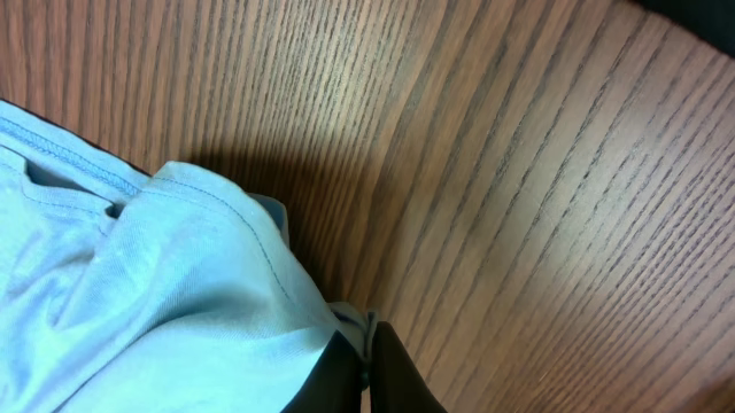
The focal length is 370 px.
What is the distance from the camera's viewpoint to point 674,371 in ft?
0.562

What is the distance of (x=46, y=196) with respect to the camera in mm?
178

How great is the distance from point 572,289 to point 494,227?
0.046 metres

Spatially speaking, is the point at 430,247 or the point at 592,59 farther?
the point at 430,247

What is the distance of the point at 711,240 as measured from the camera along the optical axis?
14.6 cm

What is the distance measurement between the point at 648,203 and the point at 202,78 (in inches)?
7.25

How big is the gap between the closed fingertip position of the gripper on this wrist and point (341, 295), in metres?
0.090

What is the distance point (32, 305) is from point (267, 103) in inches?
6.72

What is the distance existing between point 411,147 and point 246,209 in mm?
69

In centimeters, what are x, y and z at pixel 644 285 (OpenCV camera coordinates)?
(12.0, 3.4, 15.7)

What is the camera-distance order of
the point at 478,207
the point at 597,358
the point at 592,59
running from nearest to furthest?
the point at 592,59, the point at 478,207, the point at 597,358

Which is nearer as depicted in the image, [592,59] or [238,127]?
[592,59]

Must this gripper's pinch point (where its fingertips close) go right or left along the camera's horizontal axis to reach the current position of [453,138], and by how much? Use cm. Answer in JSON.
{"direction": "right", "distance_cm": 3.5}

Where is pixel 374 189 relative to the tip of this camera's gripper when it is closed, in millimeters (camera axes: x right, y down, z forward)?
(5, -41, 64)

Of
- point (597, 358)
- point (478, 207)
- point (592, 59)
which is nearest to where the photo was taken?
point (592, 59)

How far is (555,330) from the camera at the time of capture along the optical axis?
0.173 meters

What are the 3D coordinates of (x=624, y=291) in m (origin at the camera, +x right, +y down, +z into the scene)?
(0.113, 0.038, 0.160)

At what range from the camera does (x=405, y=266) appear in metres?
0.171

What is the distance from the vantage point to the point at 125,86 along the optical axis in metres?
0.158

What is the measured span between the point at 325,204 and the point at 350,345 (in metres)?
0.094

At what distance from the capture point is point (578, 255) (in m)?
0.156

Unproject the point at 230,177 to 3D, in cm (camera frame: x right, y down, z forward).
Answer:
(-6.0, -1.3, 16.7)

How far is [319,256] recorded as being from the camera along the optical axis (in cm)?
17.6

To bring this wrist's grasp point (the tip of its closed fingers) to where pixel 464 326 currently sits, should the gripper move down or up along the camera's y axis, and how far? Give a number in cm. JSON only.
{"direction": "down", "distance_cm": 2.4}

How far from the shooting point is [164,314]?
16.7cm

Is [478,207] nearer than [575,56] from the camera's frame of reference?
No

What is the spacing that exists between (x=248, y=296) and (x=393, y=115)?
9.4 cm
